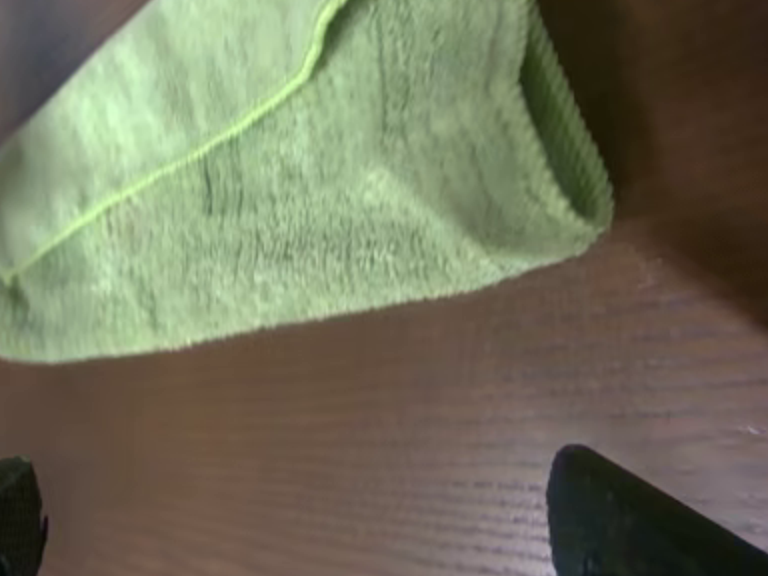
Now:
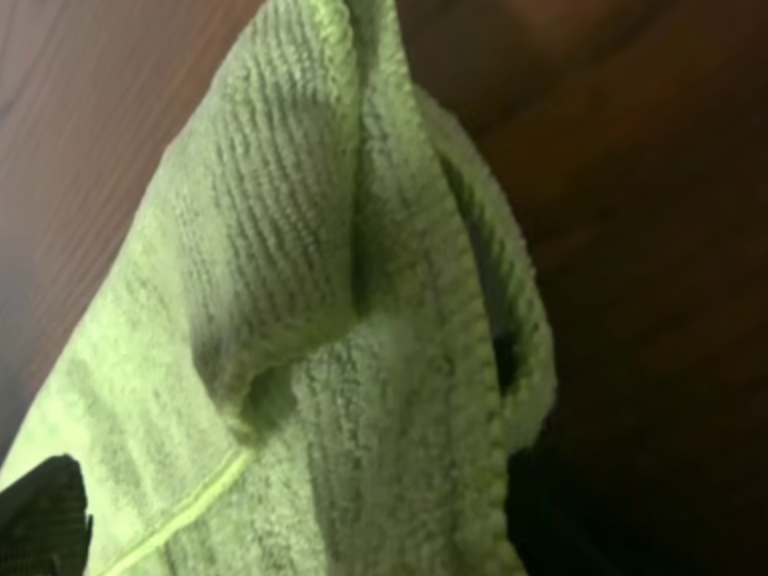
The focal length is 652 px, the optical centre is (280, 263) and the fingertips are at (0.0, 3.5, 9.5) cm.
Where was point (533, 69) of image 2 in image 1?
out of view
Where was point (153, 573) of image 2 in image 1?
[188, 186]
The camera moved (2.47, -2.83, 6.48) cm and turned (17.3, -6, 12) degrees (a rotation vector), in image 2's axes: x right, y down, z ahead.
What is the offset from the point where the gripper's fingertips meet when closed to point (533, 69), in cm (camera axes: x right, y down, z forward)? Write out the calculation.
In image 1: out of view, so can't triangulate
Depth: about 9.8 cm
Right of the camera = (x - centre x) * depth / focal length = (533 - 280) * 9.8 / 652 = 3.8 cm
Down from the camera = (y - centre y) * depth / focal length = (69 - 263) * 9.8 / 652 = -2.9 cm
Offset = (right, down, depth) - fingertips = (3.8, -2.9, 9.8) - (0.0, 3.5, 9.5) = (3.8, -6.4, 0.3) cm
Between the fingers? no
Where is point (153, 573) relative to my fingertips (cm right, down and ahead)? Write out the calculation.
In image 1: (188, 186)
Lens distortion: small
Without the rotation = (188, 186) rotated by (-17.3, 6, -12) degrees = (263, 397)
Disparity in y = 397 - 573 = -176 px
Pixels from centre = 397 - 263 = 134 px
Depth = (focal length * move down - pixels from centre * move ahead) / disparity = (652 * (-2.83) - 134 * 6.48) / (-176) = (-1845.16 - 868.32) / (-176) = -2713.48 / (-176) = 15.4 cm
Right of the camera = (x - centre x) * depth / focal length = (153 - 280) * 15.4 / 652 = -3.0 cm
Down from the camera = (y - centre y) * depth / focal length = (573 - 263) * 15.4 / 652 = 7.3 cm
Offset = (right, down, depth) - fingertips = (-3.0, 7.3, 15.4) - (0.0, 3.5, 9.5) = (-3.0, 3.8, 5.9) cm
Between the fingers? no
